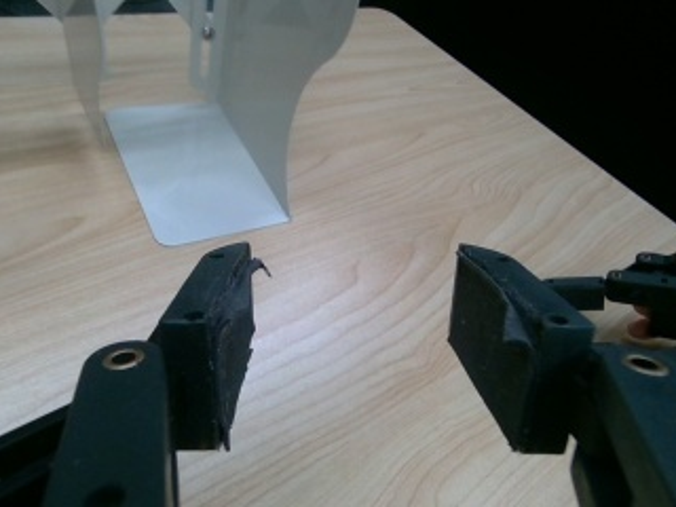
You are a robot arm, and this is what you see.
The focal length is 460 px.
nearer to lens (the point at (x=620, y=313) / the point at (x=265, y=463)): The point at (x=265, y=463).
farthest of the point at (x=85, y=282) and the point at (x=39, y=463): The point at (x=85, y=282).
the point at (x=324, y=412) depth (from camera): 220 mm.
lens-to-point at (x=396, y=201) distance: 344 mm.
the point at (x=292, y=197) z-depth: 314 mm.
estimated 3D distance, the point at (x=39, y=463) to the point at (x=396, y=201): 304 mm.
